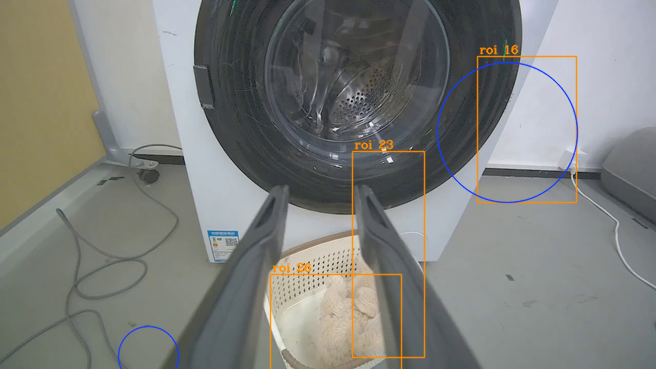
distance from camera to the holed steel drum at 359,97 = 0.48 m.
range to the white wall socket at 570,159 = 1.14 m.
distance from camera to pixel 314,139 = 0.51 m.
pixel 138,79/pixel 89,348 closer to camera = Pixel 89,348.
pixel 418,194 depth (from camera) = 0.52 m.
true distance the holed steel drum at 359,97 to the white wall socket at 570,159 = 1.29 m.
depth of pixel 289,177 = 0.48 m.
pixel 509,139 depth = 1.10 m.
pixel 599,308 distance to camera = 0.63 m.
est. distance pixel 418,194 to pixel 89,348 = 0.74 m.
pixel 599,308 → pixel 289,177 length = 0.90 m.
